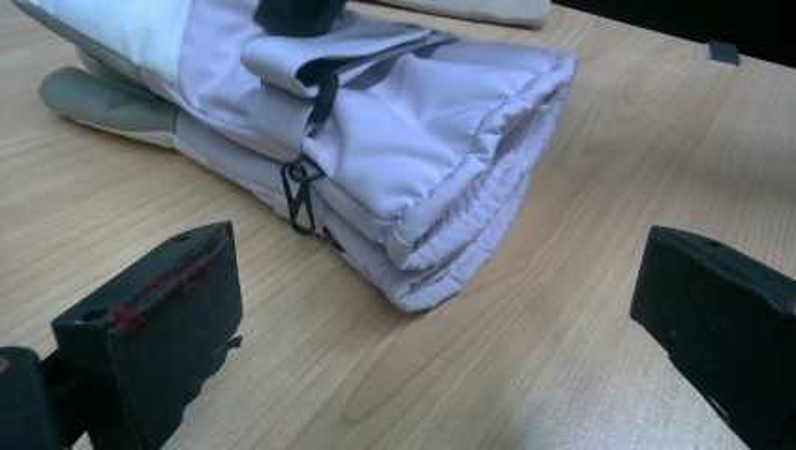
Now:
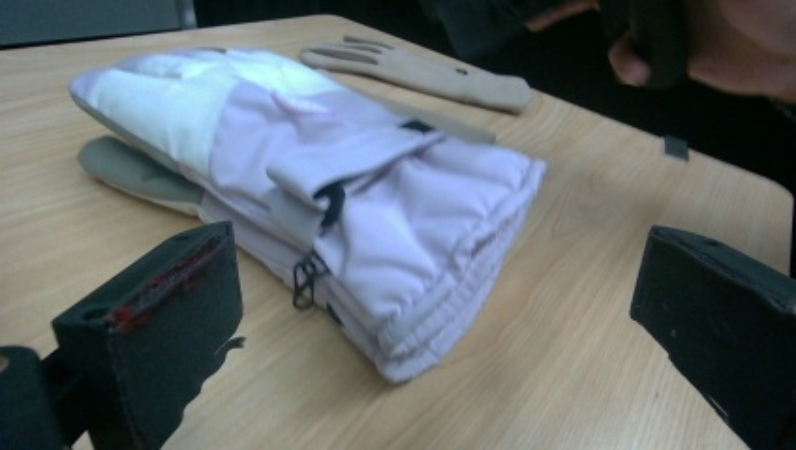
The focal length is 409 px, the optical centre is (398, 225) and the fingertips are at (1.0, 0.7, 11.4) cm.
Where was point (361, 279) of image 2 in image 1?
[362, 172]
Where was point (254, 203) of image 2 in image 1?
[230, 110]
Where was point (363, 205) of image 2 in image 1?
[362, 97]
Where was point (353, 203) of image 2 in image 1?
[349, 94]
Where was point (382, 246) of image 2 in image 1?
[386, 132]
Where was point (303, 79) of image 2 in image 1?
out of view
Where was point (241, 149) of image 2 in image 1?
[217, 51]
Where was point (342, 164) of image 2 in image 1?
[333, 45]
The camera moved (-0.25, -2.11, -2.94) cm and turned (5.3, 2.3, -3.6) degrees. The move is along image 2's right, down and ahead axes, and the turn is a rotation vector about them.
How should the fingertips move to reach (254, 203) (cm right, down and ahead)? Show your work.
In image 1: (230, 110)
Lens distortion: small
Corrected for the turn = (230, 110) rotated by (-5.3, -2.3, 3.6) degrees = (221, 138)
Disparity in y = 138 - 203 = -65 px
Pixels from centre = 138 - 225 = -87 px
Depth = (focal length * move down - pixels from centre * move ahead) / disparity = (409 * (-2.11) - (-87) * (-2.94)) / (-65) = (-862.99 - 255.78) / (-65) = -1118.77 / (-65) = 17.2 cm
Right of the camera = (x - centre x) * depth / focal length = (254 - 398) * 17.2 / 409 = -6.1 cm
Down from the camera = (y - centre y) * depth / focal length = (203 - 225) * 17.2 / 409 = -0.9 cm
From the fingertips = (right, down, depth) - fingertips = (-6.1, -0.9, 17.2) - (1.0, 0.7, 11.4) = (-7.1, -1.6, 5.8) cm
Would closing now pinch that exact spot? no
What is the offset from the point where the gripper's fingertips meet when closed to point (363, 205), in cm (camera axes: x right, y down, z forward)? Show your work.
In image 1: (362, 97)
Lens distortion: small
Corrected for the turn = (362, 97) rotated by (-5.3, -2.3, 3.6) degrees = (353, 135)
Disparity in y = 135 - 205 = -70 px
Pixels from centre = 135 - 225 = -90 px
Depth = (focal length * move down - pixels from centre * move ahead) / disparity = (409 * (-2.11) - (-90) * (-2.94)) / (-70) = (-862.99 - 264.6) / (-70) = -1127.59 / (-70) = 16.1 cm
Right of the camera = (x - centre x) * depth / focal length = (363 - 398) * 16.1 / 409 = -1.4 cm
Down from the camera = (y - centre y) * depth / focal length = (205 - 225) * 16.1 / 409 = -0.8 cm
From the fingertips = (right, down, depth) - fingertips = (-1.4, -0.8, 16.1) - (1.0, 0.7, 11.4) = (-2.4, -1.5, 4.7) cm
Would closing now pinch that exact spot? no
